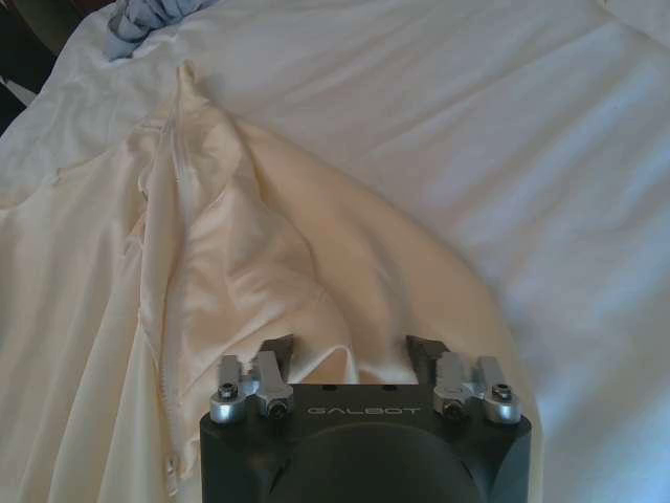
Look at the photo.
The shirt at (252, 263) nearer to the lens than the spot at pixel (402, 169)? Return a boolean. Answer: true
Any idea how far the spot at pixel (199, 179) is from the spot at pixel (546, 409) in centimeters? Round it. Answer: 31 centimetres
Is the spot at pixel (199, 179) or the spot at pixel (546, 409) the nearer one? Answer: the spot at pixel (546, 409)
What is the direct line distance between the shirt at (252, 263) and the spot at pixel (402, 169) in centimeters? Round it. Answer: 14 centimetres
